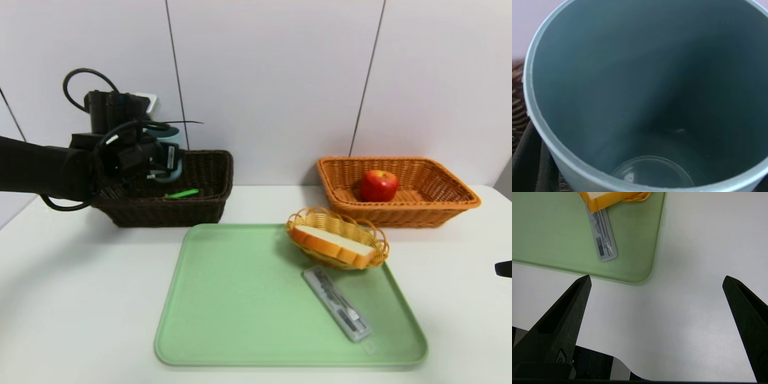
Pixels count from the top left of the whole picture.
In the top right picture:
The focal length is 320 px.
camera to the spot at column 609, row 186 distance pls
About 6.5 centimeters
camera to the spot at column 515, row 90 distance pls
About 20.8 centimeters
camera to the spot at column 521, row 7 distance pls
About 18.0 centimeters
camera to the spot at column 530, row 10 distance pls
About 18.3 centimeters
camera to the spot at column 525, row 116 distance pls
About 23.0 centimeters
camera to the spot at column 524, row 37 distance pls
About 19.7 centimeters
